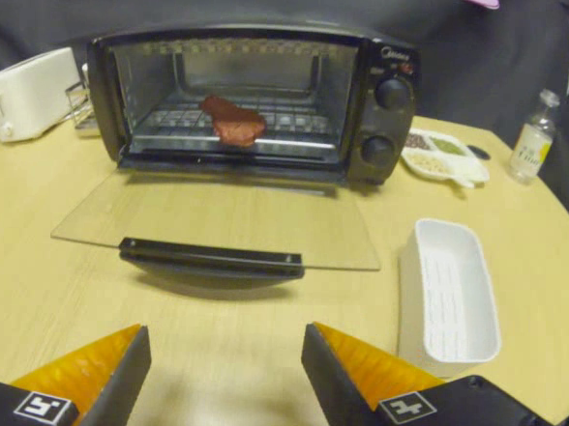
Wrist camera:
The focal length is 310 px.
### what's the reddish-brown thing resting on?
It's resting on the wire rack inside the toaster oven.

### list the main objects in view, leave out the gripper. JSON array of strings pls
["black toaster oven", "reddish-brown meat-like item", "white toaster", "white divided dish", "clear bottle", "white rectangular container", "table"]

### Depth estimate for the black toaster oven at (387, 118), please. Measure in metres.
0.307 metres

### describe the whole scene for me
A black toaster oven sits on a light wood-coloured table with its glass door open and a reddish-brown, meat-like item on the rack inside. A white toaster is on the left, and a white divided dish, a clear bottle and an empty white rectangular container are on the right. Two gripper fingers with orange pads and black-and-white markers show at the bottom, and there's a dark backdrop behind.

